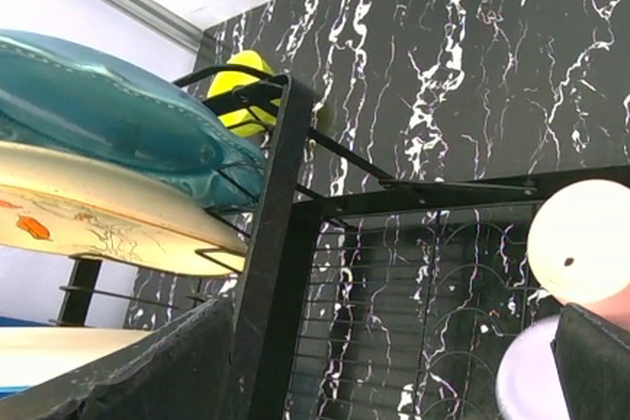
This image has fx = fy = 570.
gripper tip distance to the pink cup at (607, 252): 15 centimetres.
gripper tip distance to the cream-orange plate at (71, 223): 27 centimetres.
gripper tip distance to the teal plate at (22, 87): 24 centimetres.
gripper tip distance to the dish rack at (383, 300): 39 centimetres.
